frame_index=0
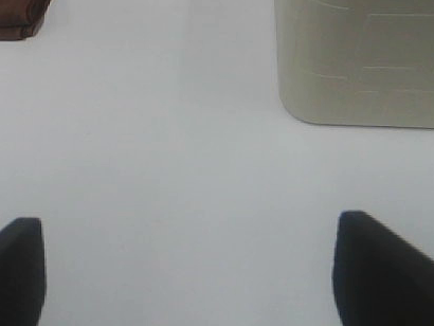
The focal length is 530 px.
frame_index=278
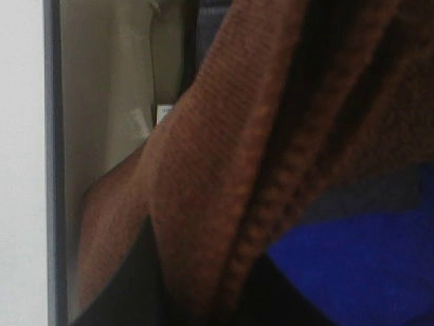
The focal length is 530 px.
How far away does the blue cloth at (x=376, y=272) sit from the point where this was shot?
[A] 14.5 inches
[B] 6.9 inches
[A]
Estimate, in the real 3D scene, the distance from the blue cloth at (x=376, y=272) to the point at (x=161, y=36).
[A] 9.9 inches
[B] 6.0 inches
[A]
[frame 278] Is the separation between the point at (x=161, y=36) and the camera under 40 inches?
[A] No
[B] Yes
[B]
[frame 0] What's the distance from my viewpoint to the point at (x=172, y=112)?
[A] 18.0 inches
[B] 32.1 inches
[A]
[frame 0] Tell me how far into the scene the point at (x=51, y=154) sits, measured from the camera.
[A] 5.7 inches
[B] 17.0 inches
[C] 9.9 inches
[B]
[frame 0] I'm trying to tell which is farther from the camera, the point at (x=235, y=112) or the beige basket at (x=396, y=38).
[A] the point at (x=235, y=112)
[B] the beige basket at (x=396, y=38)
[A]
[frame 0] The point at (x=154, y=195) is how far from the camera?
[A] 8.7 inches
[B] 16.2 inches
[B]
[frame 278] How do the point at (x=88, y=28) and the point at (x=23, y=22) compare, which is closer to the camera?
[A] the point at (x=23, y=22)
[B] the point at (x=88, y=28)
[B]
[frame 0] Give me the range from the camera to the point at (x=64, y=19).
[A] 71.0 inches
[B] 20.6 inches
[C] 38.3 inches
[B]
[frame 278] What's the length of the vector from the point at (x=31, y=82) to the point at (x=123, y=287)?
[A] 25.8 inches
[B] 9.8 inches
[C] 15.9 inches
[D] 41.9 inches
[C]
